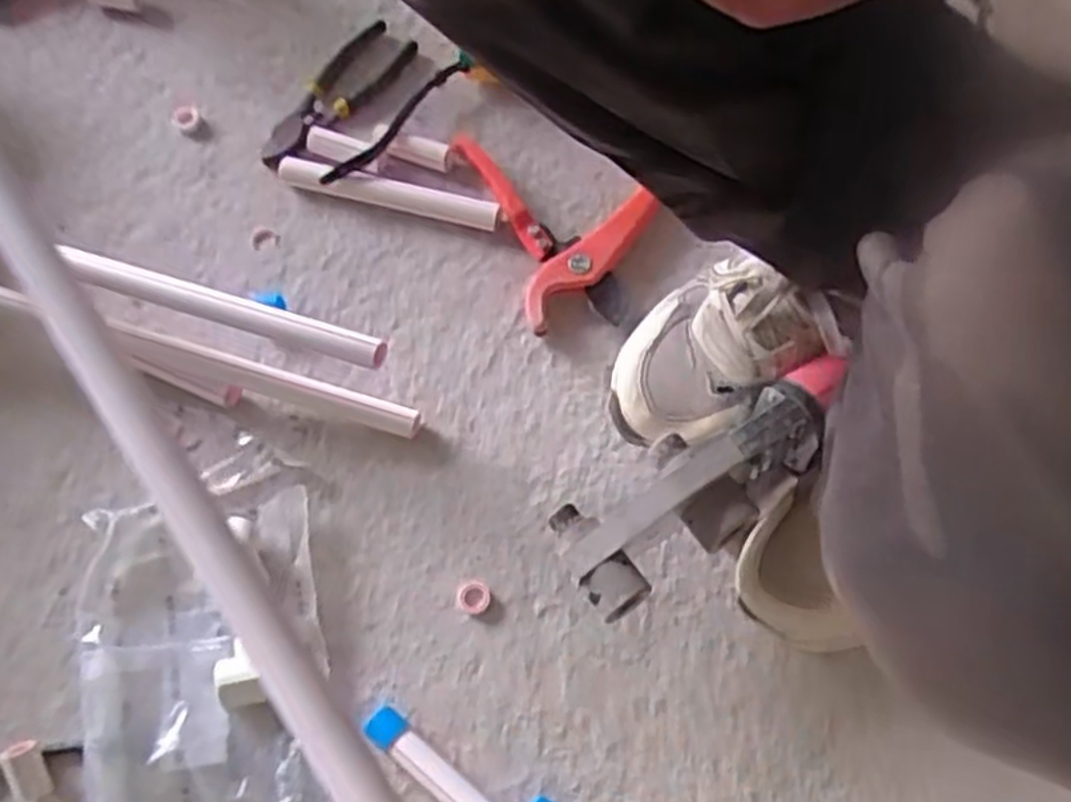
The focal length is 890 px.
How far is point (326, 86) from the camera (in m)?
0.724
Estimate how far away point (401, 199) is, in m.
0.683
